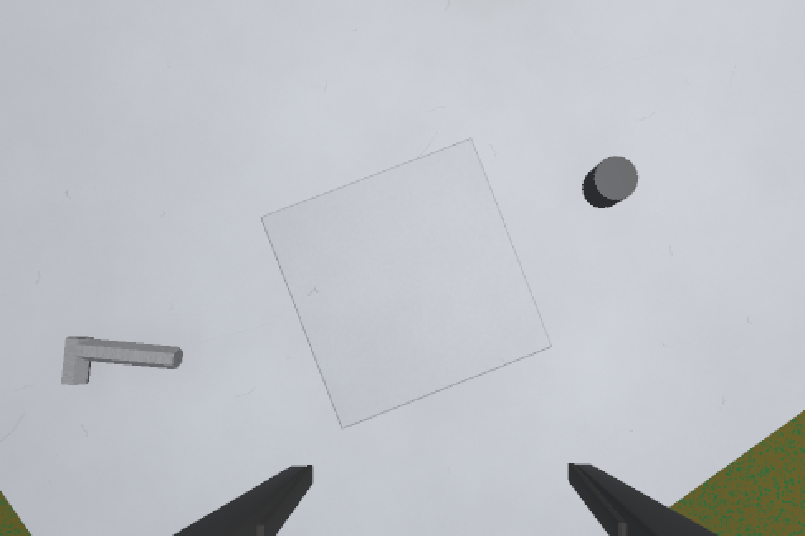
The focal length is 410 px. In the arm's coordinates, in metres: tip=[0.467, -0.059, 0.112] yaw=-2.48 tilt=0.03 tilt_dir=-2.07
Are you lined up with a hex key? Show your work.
Hex key: pixel (113, 353)
Spot straight below the gripper: (437, 438)
Gap right in the image ≈ -0.117 m
Gap up in the image ≈ 0.035 m
Image right, in the arm's axes = (cos(yaw), sin(yaw)) = (cos(-2.48), sin(-2.48)) = (-0.789, -0.614)
Image up, in the arm's axes = (-sin(yaw), cos(yaw)) = (0.614, -0.789)
Move = gap right × image right + gap up × image up = -0.117 × (-0.789, -0.614) + 0.035 × (0.614, -0.789) = (0.114, 0.044) m
Goal = tip + move = (0.467, -0.059) + (0.114, 0.044) = (0.581, -0.015) m
Distance to move = √(0.114² + 0.044²) = 0.122 m
Lined up (within 0.02 m)? 0.122 ≥ 0.02, so no
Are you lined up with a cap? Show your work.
Cap: pixel (610, 182)
Spot straight below the gripper: (437, 438)
Gap right in the image ≈ 0.062 m
Gap up in the image ≈ 0.095 m
Image right, in the arm's axes = (cos(yaw), sin(yaw)) = (cos(-2.48), sin(-2.48)) = (-0.789, -0.614)
Image up, in the arm's axes = (-sin(yaw), cos(yaw)) = (0.614, -0.789)
Move = gap right × image right + gap up × image up = 0.062 × (-0.789, -0.614) + 0.095 × (0.614, -0.789) = (0.009, -0.113) m
Goal = tip + move = (0.467, -0.059) + (0.009, -0.113) = (0.476, -0.172) m
Distance to move = √(0.009² + (-0.113)²) = 0.113 m
Lined up (within 0.02 m)? 0.113 ≥ 0.02, so no
